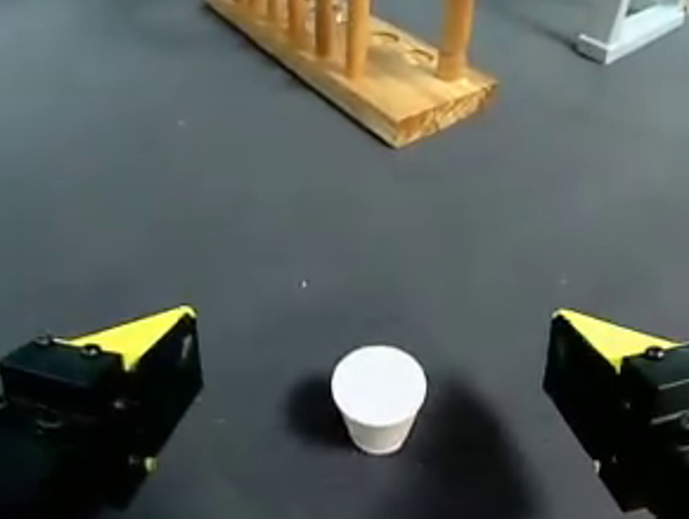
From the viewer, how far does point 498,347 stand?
0.148 metres

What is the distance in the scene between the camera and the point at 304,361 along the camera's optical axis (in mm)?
147

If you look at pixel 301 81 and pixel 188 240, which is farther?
pixel 301 81

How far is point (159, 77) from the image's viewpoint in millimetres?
264

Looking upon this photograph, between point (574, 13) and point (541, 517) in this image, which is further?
point (574, 13)

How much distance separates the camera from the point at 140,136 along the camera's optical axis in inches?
8.77

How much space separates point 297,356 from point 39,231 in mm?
120

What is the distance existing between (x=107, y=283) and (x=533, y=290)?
0.481 feet

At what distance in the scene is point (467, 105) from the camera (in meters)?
0.229

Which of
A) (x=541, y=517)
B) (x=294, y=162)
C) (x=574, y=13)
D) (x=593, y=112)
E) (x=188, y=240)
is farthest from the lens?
(x=574, y=13)

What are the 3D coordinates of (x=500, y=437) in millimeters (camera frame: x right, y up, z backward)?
(41, -51, -128)

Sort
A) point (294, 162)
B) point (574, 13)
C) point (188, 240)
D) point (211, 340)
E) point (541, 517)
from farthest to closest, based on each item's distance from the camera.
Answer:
point (574, 13) > point (294, 162) > point (188, 240) > point (211, 340) > point (541, 517)

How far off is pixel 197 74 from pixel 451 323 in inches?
8.06

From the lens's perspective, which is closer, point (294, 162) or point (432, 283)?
point (432, 283)

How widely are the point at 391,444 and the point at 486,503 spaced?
0.030 meters

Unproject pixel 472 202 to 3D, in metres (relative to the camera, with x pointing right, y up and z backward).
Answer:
(0.050, 0.022, -0.193)

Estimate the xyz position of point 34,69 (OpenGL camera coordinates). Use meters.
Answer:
(-0.217, 0.115, -0.278)

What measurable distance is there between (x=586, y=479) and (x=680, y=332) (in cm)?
6.6

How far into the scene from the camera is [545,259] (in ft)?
0.560

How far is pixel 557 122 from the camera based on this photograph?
231 mm

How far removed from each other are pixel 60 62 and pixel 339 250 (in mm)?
251

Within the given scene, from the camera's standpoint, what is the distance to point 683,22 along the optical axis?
0.346 meters

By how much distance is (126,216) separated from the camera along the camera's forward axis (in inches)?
7.34
